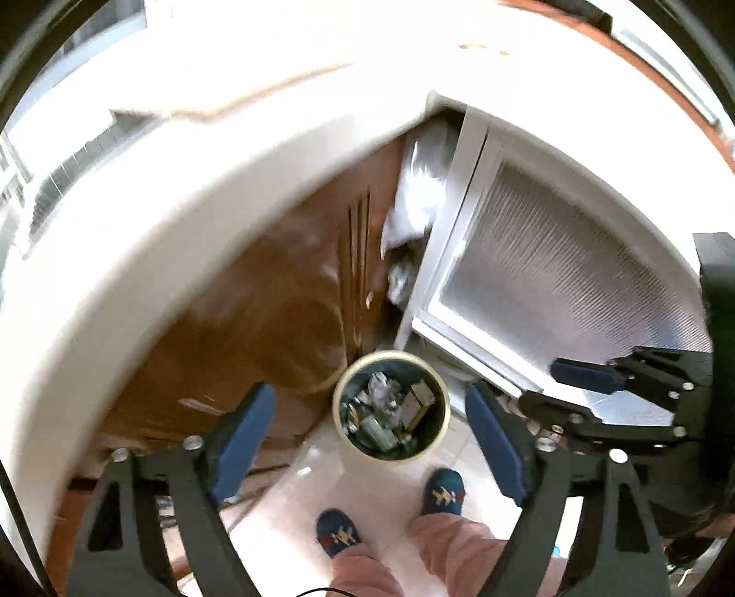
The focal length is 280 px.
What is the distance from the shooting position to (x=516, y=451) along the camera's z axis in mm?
69

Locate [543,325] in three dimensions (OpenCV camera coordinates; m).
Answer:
(0.217, 0.021, 0.300)

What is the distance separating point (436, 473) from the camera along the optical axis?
0.666 metres

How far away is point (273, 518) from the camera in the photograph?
59.4 cm

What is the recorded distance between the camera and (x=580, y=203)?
17.2 centimetres

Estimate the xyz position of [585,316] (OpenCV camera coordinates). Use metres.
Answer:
(0.243, 0.009, 0.245)

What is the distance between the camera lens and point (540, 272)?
0.833 feet

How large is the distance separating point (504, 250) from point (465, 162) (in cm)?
10.4

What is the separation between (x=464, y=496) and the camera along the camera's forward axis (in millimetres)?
599

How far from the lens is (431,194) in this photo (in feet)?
0.771

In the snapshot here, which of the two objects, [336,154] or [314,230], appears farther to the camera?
[314,230]

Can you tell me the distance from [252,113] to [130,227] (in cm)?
8.2

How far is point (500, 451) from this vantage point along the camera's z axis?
0.077m

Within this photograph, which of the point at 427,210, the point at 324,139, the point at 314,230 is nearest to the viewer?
the point at 324,139

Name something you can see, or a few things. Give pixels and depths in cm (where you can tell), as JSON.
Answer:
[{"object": "round trash bin", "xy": [391, 407], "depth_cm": 66.2}, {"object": "white-framed ribbed glass door", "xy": [542, 276]}, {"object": "pale floor", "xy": [294, 487], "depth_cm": 64.4}]

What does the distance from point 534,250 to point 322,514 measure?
75.2cm

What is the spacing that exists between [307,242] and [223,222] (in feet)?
0.293

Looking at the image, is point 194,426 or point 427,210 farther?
point 427,210
